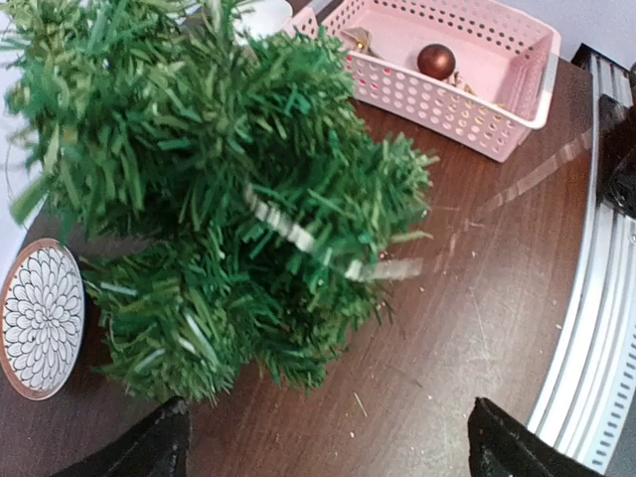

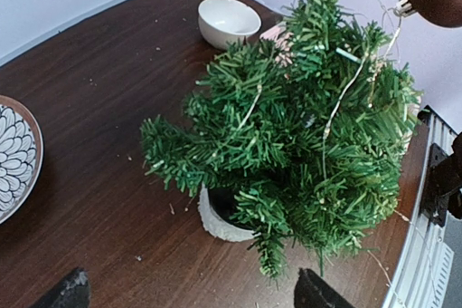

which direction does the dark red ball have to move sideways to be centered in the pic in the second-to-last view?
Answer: left
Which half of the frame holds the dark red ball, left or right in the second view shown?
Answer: right
